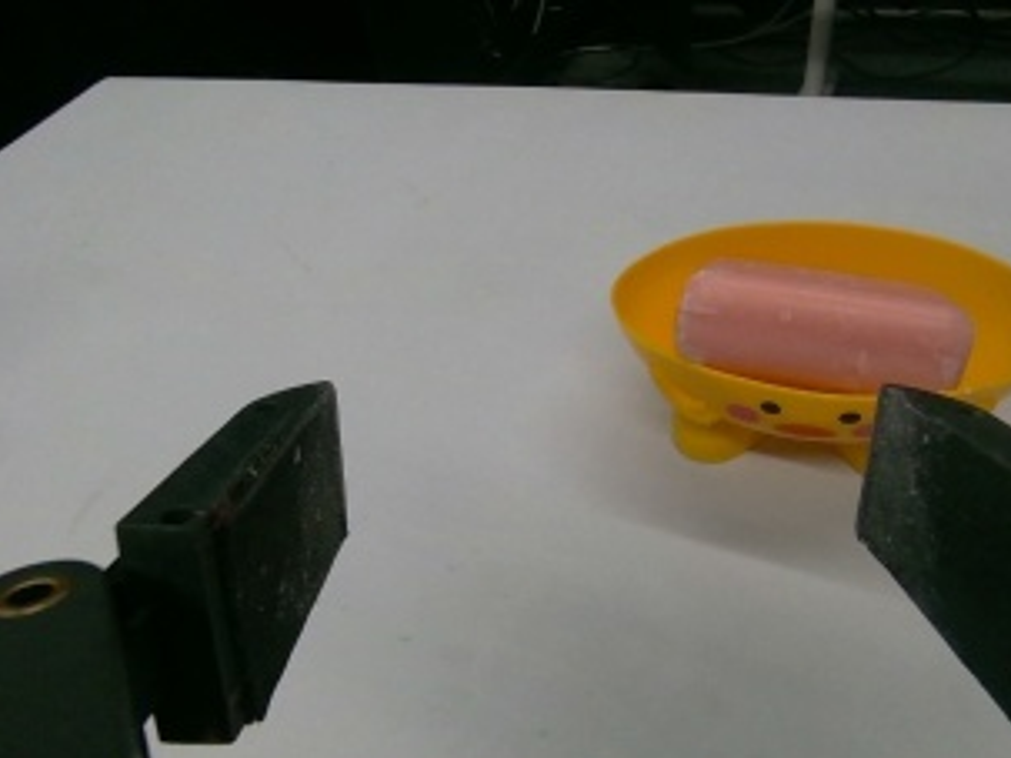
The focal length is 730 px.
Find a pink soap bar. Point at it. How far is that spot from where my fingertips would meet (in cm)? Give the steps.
Where the fingertips would meet: pixel (600, 442), depth ≈ 11.2 cm
Pink soap bar: pixel (795, 325), depth ≈ 19.4 cm
Forward = object depth − fingertip depth = 19.4 − 11.2 = 8.2 cm
Right of the fingertips ≈ 5.9 cm
Down from the fingertips ≈ -2.6 cm
Straight-line distance = √(forward² + right² + down²) = √(8.2² + 5.9² + (-2.6)²) = 10.4 cm
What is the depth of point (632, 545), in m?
0.238
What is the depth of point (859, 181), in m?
0.339
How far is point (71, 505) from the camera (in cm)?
29.2
